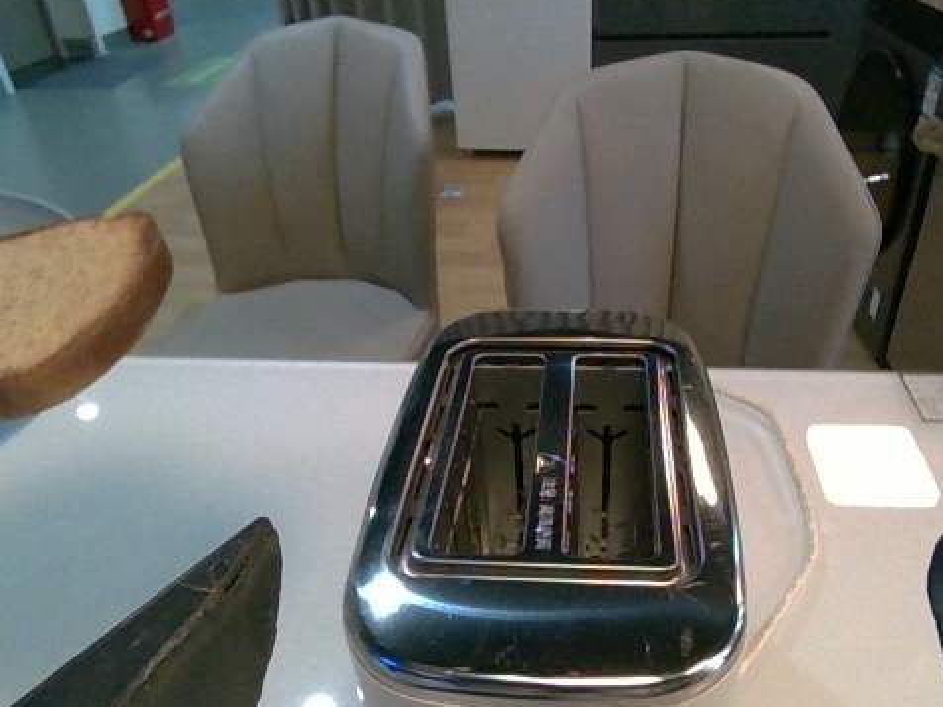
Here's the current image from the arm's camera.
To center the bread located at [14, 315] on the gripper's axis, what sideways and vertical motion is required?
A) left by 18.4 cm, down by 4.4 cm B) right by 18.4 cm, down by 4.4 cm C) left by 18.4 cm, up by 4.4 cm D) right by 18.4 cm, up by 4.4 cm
A)
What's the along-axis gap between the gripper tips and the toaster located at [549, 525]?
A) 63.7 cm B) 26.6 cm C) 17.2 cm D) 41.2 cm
C)
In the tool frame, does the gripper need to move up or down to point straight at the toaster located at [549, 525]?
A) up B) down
B)
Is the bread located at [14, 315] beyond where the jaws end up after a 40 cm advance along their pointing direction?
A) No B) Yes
A)
